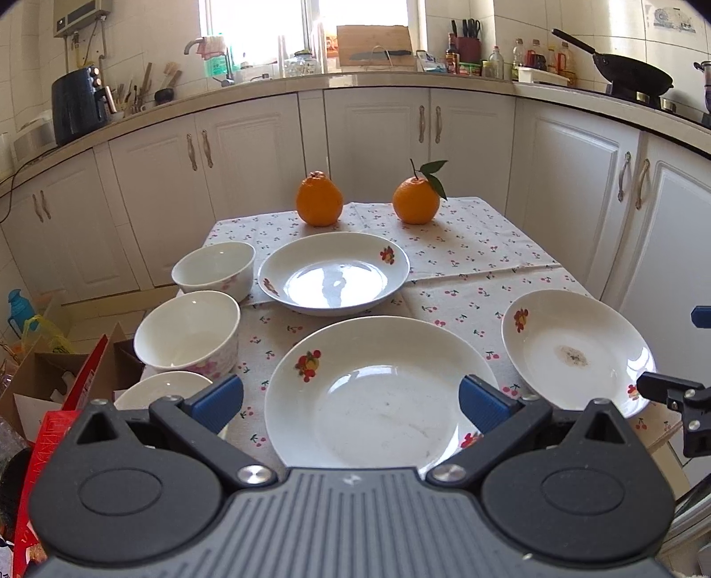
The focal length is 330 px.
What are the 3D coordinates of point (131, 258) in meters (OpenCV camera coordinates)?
(-0.957, -0.173, 1.204)

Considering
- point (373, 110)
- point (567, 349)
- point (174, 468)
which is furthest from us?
point (373, 110)

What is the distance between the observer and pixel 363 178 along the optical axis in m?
1.187

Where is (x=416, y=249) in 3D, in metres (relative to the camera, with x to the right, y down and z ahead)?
(0.097, -0.074, 0.490)

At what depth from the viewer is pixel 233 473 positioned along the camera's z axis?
59 millimetres

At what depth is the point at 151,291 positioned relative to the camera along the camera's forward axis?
51.51 inches

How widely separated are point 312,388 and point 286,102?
1.041m

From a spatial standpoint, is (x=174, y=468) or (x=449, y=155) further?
(x=449, y=155)

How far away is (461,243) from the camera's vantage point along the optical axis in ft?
1.645

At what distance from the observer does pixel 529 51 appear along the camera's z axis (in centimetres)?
104.2

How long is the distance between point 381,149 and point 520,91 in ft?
1.953

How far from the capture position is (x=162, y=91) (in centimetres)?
115.7

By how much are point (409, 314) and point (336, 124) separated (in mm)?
935

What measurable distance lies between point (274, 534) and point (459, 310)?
0.354 meters

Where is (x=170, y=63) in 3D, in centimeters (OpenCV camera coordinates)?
(-87.8, -113.6, 111.8)

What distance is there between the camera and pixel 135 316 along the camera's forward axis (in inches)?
51.93

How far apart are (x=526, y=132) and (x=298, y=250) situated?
1116mm

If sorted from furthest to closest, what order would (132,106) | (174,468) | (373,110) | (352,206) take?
(132,106) > (373,110) > (352,206) > (174,468)

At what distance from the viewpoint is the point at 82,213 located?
1.026 meters

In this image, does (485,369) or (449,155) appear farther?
(449,155)

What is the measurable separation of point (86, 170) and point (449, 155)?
1462mm

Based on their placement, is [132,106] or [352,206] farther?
[132,106]

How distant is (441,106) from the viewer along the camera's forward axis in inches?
41.01
